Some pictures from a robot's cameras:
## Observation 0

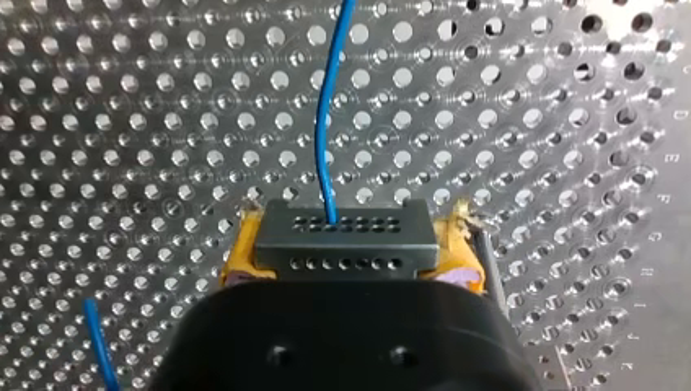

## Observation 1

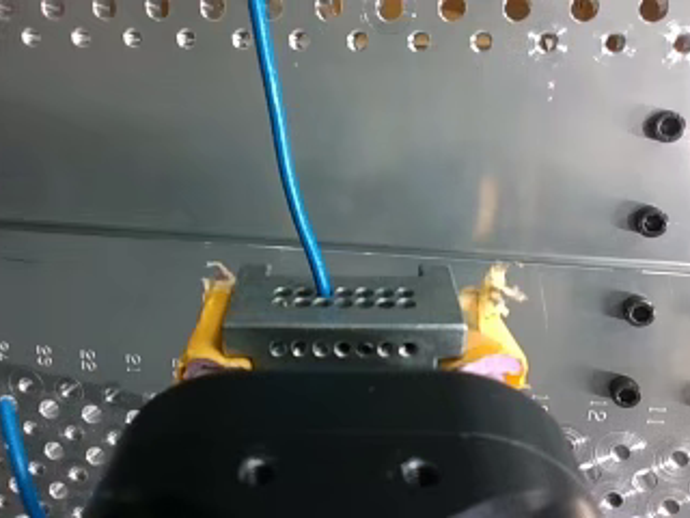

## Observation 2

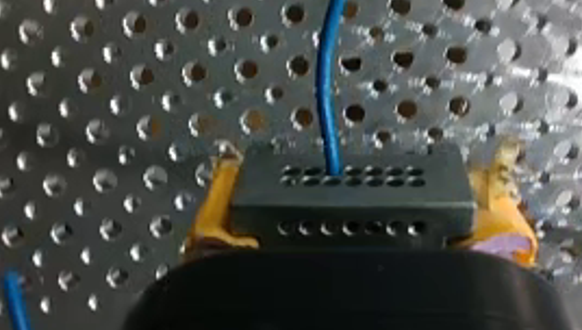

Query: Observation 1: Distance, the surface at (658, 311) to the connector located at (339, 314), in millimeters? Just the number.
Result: 149
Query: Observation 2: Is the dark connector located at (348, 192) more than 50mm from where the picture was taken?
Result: Yep
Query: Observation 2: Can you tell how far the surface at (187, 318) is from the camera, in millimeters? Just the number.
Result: 79
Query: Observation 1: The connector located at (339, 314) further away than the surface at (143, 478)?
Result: Yep
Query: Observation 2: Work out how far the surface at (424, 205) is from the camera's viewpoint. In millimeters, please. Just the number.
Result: 112
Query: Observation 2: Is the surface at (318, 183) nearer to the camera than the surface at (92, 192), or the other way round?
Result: surface at (318, 183)
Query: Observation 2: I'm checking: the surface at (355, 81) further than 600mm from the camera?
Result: Nope
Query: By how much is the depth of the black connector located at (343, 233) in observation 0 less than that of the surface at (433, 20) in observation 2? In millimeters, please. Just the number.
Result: 119
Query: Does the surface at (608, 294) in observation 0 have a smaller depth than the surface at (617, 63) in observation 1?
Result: Nope
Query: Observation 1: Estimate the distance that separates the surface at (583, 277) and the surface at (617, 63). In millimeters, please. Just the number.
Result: 70
